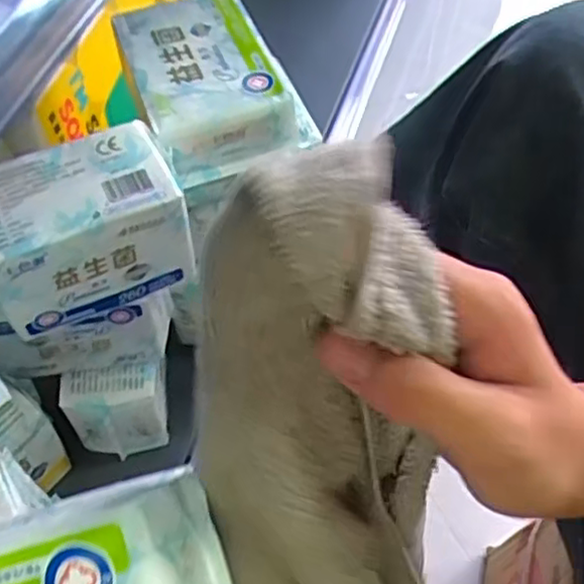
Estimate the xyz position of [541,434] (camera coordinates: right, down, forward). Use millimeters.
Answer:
(80, 46, 225)

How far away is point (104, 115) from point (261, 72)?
25.7 centimetres

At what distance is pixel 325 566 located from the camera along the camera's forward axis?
0.275 metres

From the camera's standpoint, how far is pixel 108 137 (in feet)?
1.610

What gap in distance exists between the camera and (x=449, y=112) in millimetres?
567

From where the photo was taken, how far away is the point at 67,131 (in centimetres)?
66.8

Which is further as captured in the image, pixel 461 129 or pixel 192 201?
pixel 192 201

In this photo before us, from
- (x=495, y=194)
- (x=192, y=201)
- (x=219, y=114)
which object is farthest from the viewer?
(x=192, y=201)

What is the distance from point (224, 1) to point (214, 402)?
46.6cm

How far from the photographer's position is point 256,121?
20.56 inches

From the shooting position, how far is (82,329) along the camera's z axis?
553 millimetres

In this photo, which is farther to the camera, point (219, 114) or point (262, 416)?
point (219, 114)

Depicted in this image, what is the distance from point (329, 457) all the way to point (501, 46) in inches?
12.96

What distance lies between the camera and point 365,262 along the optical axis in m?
0.194

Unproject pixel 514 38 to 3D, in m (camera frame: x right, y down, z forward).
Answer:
(0.142, -0.161, 0.455)

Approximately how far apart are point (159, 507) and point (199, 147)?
328 mm

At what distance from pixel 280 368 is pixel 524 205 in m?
0.244

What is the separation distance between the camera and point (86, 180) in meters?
0.471

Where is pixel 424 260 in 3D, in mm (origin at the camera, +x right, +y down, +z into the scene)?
(39, -9, 209)

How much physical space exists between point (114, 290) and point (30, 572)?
0.301 meters

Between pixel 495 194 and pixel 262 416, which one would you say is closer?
pixel 262 416

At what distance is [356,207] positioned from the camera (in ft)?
0.611

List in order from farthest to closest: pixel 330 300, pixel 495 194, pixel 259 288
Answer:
1. pixel 495 194
2. pixel 259 288
3. pixel 330 300
